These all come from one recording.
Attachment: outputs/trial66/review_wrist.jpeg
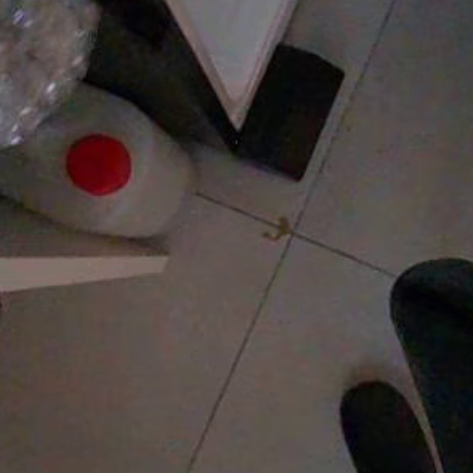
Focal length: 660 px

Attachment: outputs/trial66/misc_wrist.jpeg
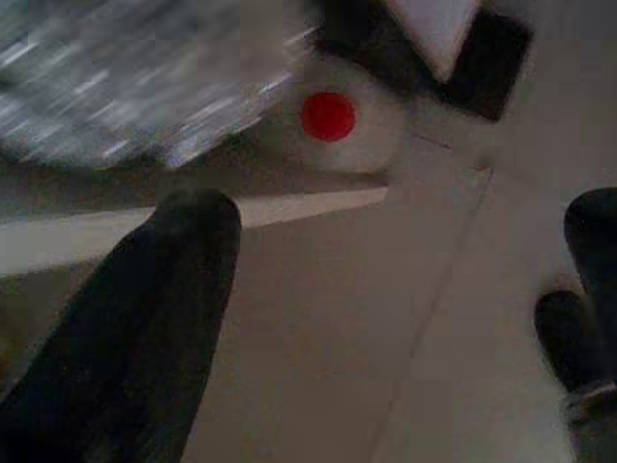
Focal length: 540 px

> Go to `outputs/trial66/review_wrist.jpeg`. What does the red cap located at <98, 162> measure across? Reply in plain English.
Around 5.1 cm across.
